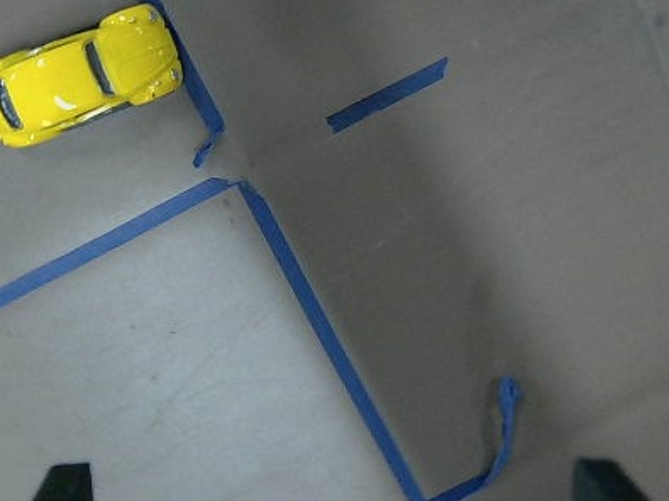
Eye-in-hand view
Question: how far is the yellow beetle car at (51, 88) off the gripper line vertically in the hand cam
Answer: 8.3 cm up

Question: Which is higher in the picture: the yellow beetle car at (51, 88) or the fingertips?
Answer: the yellow beetle car at (51, 88)

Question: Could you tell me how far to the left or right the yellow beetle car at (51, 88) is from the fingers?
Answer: 12.4 cm to the left

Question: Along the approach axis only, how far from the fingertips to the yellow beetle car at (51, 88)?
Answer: 24.0 cm

